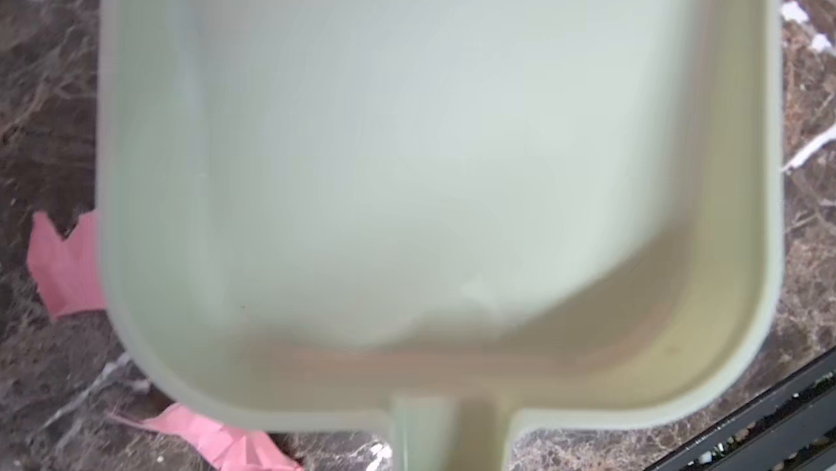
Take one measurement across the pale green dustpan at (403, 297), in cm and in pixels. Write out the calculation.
Physical size ≈ 11.5 cm
Endpoints: (106, 297), (777, 297)
Apparent size = 777 - 106 = 671 px
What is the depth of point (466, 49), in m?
0.097
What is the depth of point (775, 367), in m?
0.241
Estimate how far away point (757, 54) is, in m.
0.089
